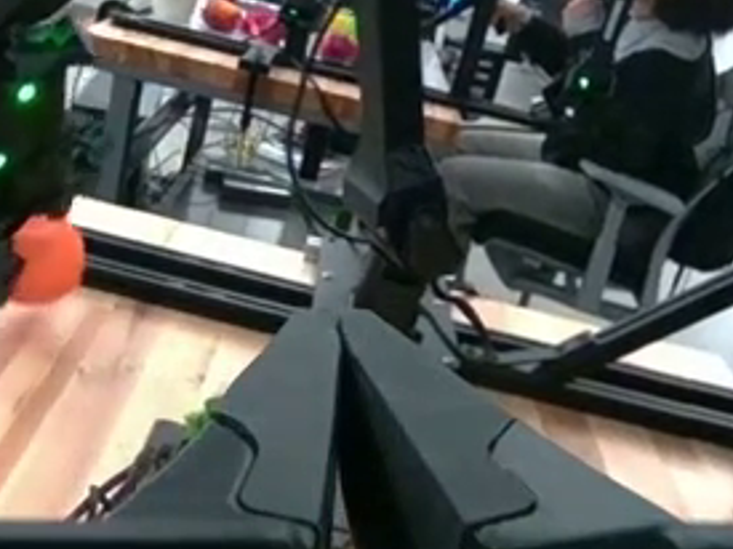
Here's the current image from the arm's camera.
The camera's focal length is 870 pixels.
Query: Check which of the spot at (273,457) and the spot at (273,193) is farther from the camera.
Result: the spot at (273,193)
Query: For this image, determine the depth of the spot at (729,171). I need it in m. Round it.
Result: About 1.8 meters from the camera.
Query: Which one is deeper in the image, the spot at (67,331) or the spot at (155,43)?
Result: That would be the spot at (155,43).
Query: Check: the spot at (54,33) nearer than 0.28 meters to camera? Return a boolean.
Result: False
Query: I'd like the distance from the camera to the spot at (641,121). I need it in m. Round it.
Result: It's roughly 1.8 meters from the lens.
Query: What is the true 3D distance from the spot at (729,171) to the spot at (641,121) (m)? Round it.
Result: Somewhere around 0.2 meters.
